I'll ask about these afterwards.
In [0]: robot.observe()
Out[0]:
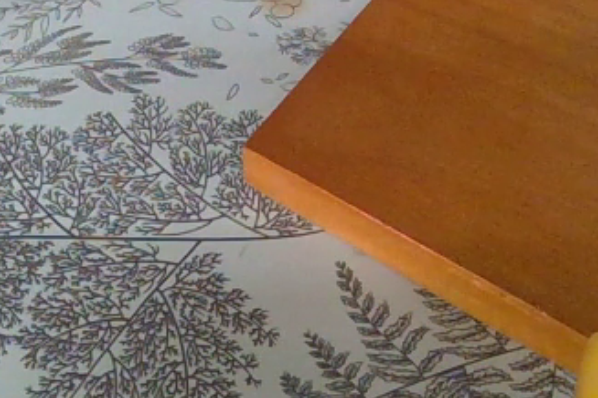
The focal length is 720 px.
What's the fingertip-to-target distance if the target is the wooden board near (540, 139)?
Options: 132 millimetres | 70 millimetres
132 millimetres
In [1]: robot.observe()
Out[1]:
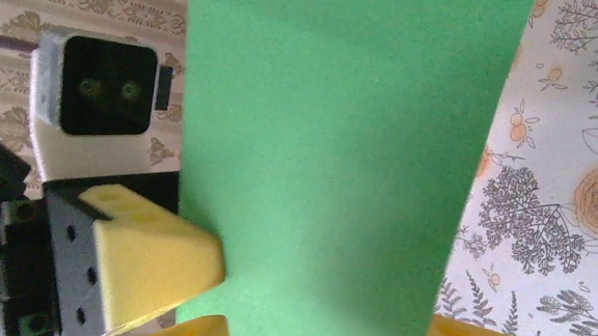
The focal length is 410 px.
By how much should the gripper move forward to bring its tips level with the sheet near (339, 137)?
17 millimetres
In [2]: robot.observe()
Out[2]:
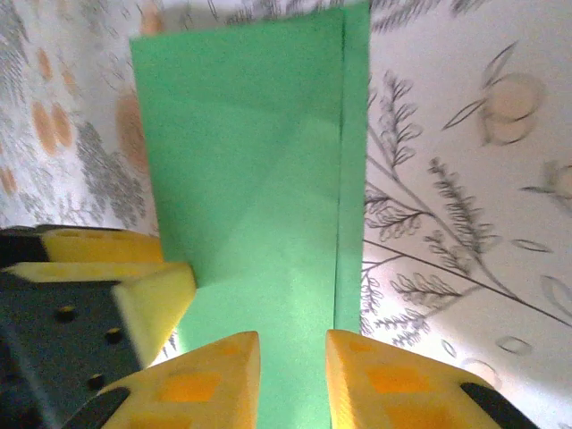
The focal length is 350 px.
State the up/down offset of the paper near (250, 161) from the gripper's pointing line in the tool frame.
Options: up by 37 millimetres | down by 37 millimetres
up by 37 millimetres
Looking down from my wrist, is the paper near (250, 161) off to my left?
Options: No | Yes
Yes
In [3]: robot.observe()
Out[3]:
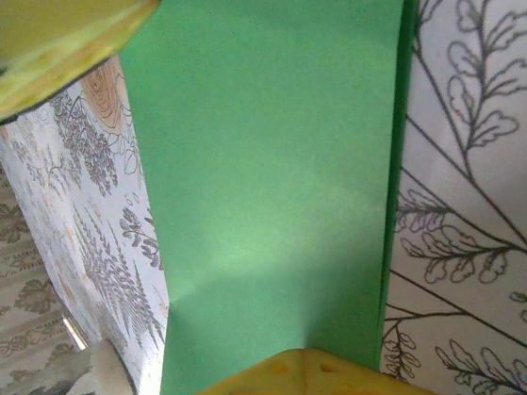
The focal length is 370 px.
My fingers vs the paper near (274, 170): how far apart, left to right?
left by 7 millimetres
